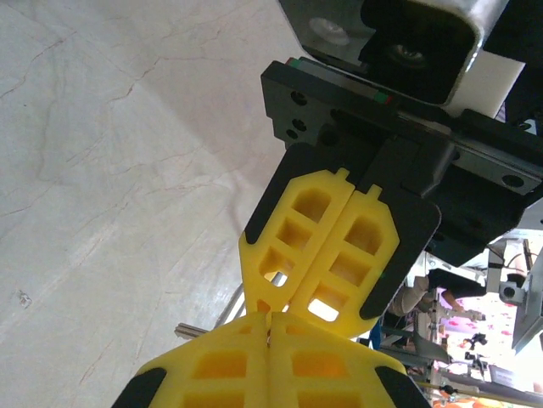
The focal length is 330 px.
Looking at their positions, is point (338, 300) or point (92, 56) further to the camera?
point (92, 56)

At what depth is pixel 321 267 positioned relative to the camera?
10.4cm

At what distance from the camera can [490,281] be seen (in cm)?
84.4

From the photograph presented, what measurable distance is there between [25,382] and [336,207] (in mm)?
214

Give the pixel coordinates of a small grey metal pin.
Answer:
(188, 330)

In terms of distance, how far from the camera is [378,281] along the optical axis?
3.90 inches

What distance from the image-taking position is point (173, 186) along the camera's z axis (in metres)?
0.29

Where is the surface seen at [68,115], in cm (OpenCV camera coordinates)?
(-12.8, -5.8, 21.4)

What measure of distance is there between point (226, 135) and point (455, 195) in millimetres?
273

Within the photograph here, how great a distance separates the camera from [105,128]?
23.7cm

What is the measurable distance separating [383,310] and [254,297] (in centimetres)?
4.0

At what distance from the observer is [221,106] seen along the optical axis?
35.1 cm

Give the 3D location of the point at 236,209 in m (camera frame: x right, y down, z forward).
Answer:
(-0.034, 0.005, 0.378)

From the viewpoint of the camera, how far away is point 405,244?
99 mm

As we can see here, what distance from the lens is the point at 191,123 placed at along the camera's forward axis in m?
0.31

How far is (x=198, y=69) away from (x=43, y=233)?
201mm

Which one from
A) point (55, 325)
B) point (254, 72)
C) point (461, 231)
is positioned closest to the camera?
point (461, 231)

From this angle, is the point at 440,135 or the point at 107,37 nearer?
the point at 440,135
